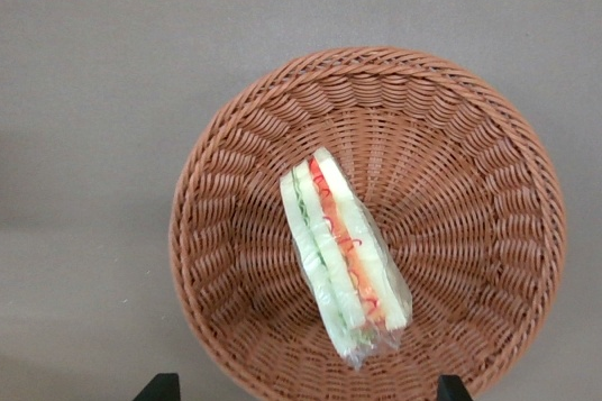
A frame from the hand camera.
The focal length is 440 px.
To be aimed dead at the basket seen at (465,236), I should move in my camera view up.
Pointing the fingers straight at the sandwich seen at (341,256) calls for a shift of 0.4 inches right and 0.9 inches up.
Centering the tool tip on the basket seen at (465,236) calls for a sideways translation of 4.4 inches right.
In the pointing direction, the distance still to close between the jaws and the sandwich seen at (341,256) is 4.6 inches.
